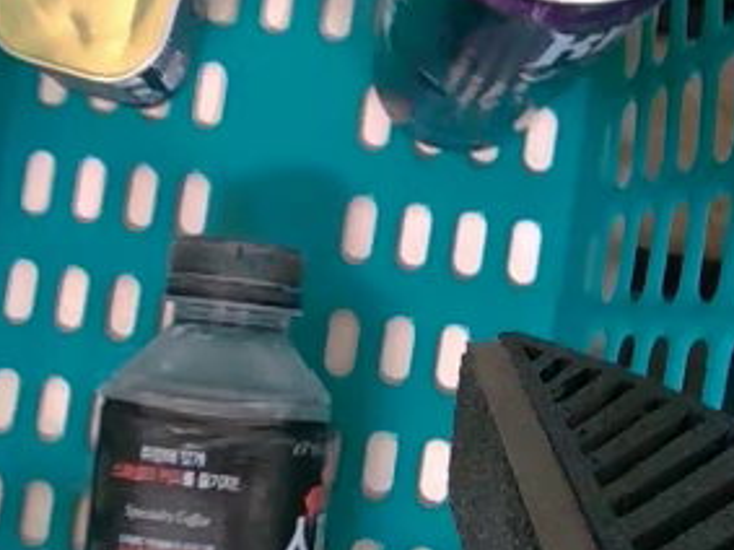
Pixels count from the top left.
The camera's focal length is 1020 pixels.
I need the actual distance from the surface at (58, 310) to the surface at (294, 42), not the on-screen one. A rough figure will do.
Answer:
approximately 12 cm
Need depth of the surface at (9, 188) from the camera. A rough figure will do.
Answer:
approximately 33 cm
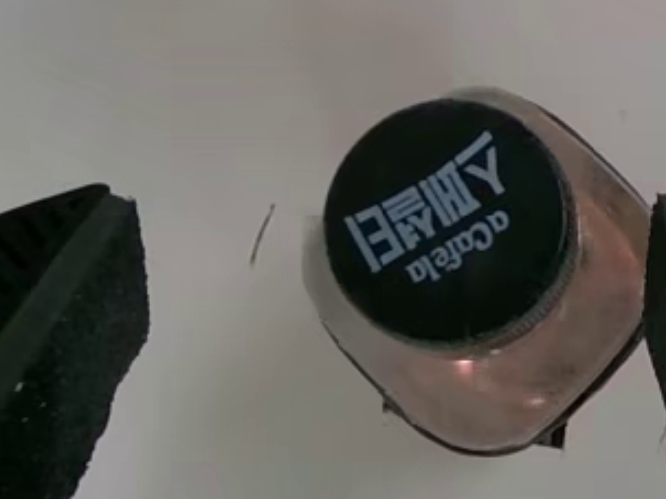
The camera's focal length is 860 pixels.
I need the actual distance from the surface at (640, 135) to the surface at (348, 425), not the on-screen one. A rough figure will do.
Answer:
approximately 14 cm
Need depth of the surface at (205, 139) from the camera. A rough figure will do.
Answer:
approximately 33 cm
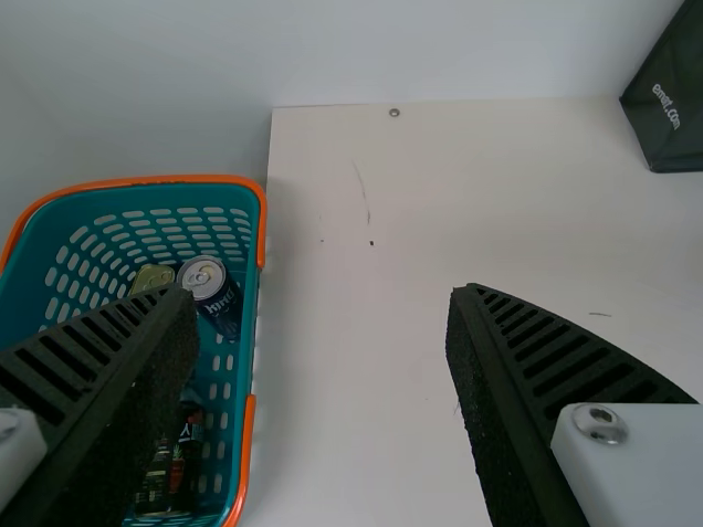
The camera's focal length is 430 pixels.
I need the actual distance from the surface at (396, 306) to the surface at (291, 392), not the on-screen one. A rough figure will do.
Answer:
approximately 14 cm
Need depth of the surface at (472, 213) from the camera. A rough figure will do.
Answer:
approximately 51 cm
